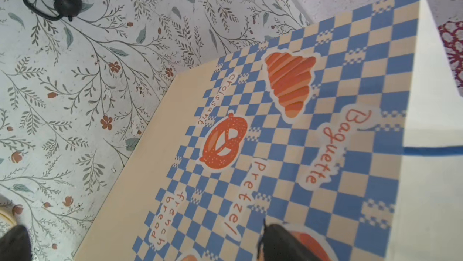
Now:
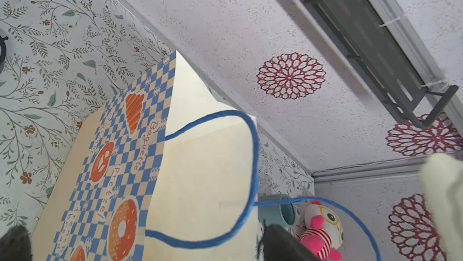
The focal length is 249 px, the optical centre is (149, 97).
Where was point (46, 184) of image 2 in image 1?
[127, 134]
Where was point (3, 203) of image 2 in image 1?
[81, 146]
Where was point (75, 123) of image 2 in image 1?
[164, 69]
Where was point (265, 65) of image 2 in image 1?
hidden
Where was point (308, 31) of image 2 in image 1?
out of view
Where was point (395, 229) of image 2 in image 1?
out of view
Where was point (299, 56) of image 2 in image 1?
out of view
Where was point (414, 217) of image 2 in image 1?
out of view
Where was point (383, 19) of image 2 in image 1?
out of view
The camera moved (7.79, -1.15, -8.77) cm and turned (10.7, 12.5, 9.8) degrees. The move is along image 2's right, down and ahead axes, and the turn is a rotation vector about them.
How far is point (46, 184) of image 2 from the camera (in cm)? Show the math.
Same point in image 1: (127, 134)
Lens distortion: small, but non-square pixels can throw off triangulation
Depth by eye: about 41.5 cm
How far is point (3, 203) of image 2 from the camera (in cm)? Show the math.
Same point in image 1: (81, 146)
Lens distortion: small, but non-square pixels can throw off triangulation
Depth by eye: about 37.4 cm
